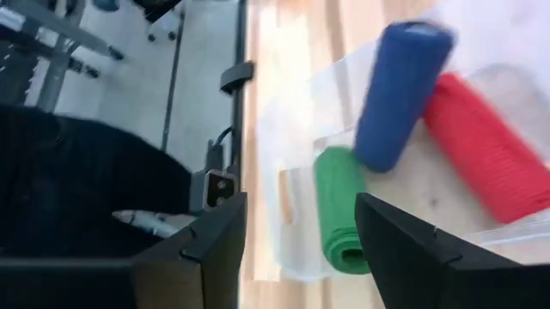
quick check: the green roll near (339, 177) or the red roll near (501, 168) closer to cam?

The red roll, it seems.

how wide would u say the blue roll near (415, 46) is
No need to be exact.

That'd be about 0.04 meters.

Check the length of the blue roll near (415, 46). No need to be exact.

Best guess, 0.10 meters.

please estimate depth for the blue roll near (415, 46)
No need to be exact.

Maybe 0.16 meters.

